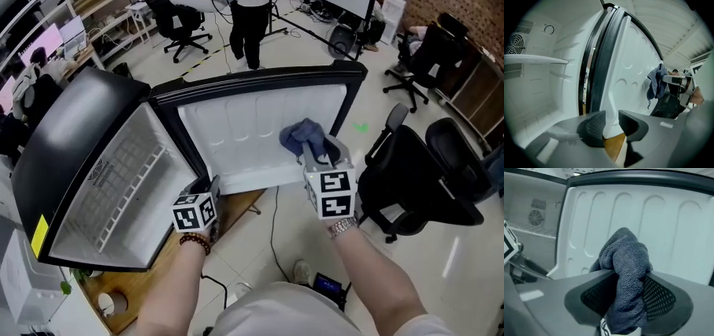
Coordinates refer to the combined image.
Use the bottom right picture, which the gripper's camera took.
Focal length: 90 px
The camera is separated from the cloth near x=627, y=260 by 3.6 inches.
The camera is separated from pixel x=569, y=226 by 9.3 inches.
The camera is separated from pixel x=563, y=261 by 10.5 inches.
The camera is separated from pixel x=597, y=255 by 7.8 inches.
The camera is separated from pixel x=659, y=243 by 5.0 inches.
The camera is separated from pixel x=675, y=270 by 4.8 inches.
